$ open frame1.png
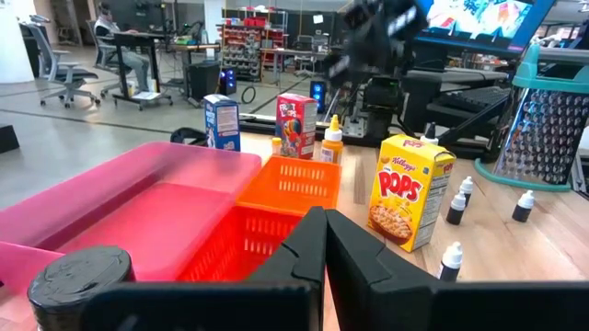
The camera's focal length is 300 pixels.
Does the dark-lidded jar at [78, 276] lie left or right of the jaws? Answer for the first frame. left
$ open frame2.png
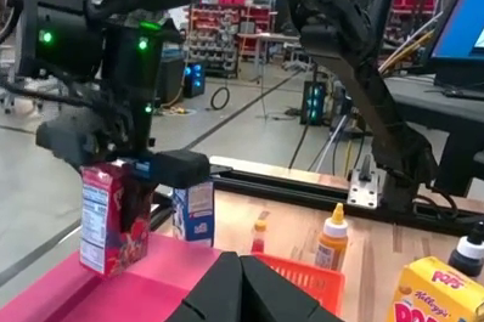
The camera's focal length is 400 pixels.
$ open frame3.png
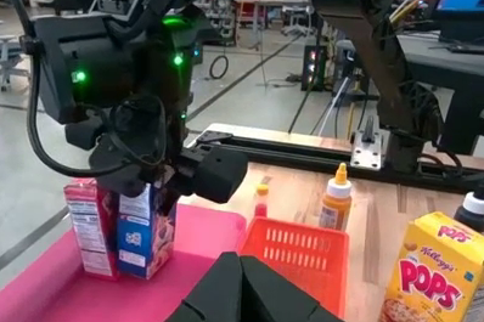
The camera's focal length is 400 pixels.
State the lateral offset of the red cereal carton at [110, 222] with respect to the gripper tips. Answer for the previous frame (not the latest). left: 109 mm
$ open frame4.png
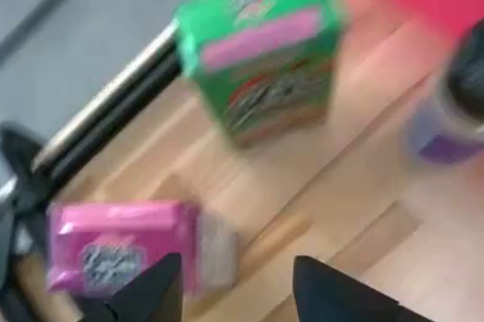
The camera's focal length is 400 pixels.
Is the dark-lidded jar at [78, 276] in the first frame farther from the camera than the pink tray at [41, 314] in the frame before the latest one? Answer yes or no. no
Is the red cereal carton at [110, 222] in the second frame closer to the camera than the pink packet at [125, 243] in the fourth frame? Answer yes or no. no
